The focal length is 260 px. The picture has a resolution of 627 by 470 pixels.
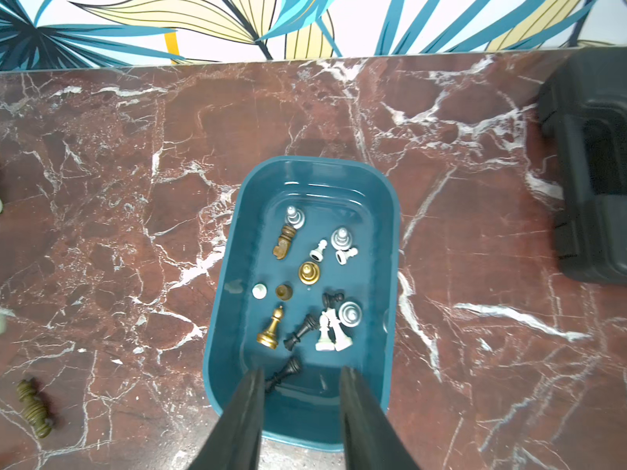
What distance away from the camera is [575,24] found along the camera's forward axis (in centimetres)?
36.6

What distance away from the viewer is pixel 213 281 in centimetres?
32.3

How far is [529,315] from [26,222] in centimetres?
65.0

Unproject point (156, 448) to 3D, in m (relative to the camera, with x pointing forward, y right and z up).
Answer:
(0.281, -0.171, -0.216)

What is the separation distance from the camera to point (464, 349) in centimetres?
29.1

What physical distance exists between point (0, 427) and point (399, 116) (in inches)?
23.88

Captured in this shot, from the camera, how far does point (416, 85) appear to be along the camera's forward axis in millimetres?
372

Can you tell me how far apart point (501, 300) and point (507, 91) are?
0.846 ft

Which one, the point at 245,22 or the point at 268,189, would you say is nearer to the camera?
the point at 268,189

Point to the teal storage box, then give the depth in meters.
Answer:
[223,326], 0.262 meters

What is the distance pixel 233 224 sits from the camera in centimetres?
26.8

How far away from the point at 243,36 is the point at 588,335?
21.61 inches

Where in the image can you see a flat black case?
(614, 170)

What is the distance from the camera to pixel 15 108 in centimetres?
40.5

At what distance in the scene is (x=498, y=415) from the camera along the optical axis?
0.276m

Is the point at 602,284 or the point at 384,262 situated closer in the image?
the point at 384,262

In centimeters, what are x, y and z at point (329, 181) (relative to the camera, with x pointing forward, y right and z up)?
(31.2, 1.8, 5.9)

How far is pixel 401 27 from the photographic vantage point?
37.6 centimetres

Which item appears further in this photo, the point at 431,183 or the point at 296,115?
the point at 296,115
